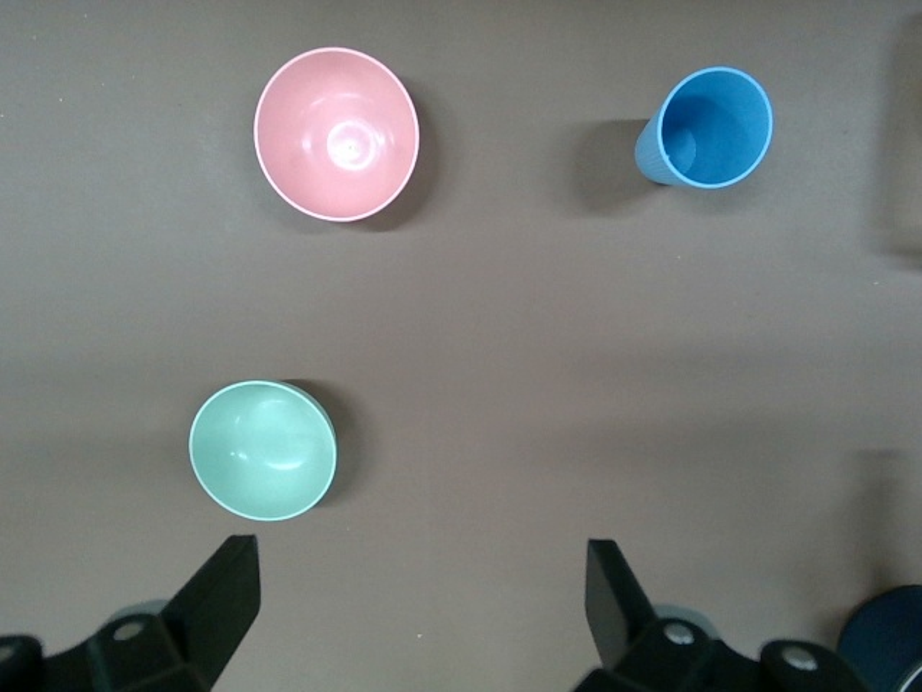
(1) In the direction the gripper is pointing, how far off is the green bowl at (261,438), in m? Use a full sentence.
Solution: In the pointing direction, the distance still to close between the jaws and the green bowl is 0.386 meters.
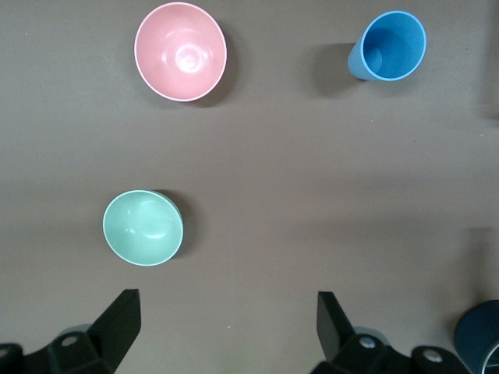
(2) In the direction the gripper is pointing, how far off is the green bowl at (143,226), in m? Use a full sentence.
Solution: In the pointing direction, the distance still to close between the jaws and the green bowl is 0.388 meters.
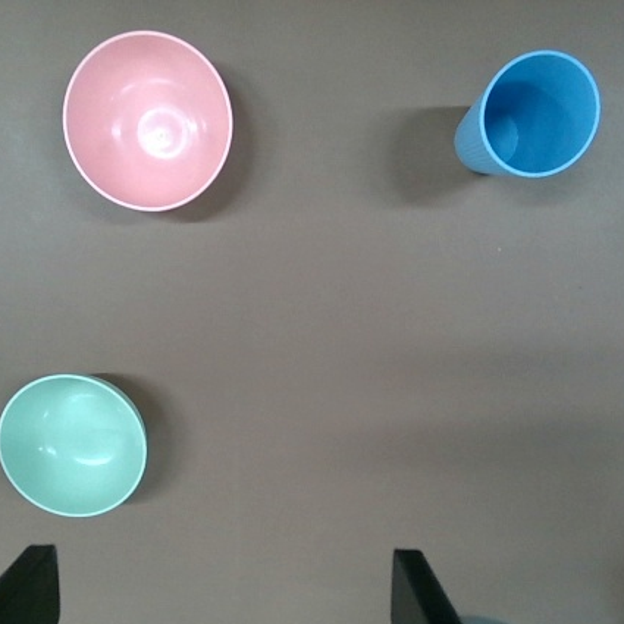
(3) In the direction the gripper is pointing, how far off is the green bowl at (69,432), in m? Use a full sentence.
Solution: In the pointing direction, the distance still to close between the jaws and the green bowl is 0.388 meters.
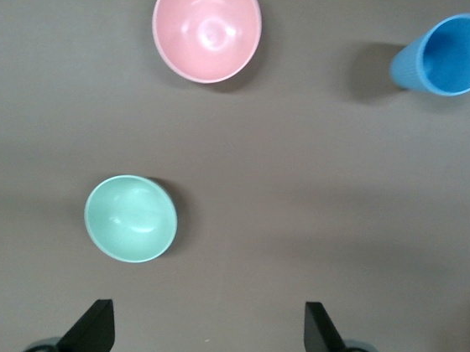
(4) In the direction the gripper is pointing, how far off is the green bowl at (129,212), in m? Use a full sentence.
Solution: In the pointing direction, the distance still to close between the jaws and the green bowl is 0.360 meters.
